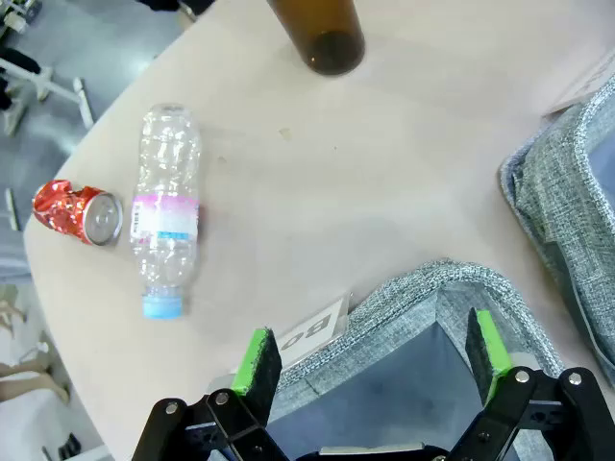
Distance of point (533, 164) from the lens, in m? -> Point (533, 164) is at a depth of 0.173 m.
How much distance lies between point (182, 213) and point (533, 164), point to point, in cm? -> A string stretched from point (182, 213) to point (533, 164) would measure 24.1 cm.
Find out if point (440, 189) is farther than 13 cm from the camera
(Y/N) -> Y
